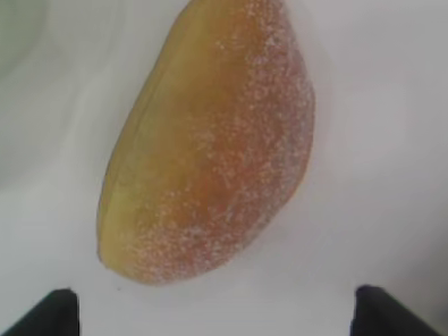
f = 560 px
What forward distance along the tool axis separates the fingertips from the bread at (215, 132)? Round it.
3 inches in the pointing direction.
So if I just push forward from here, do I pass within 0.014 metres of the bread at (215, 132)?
no
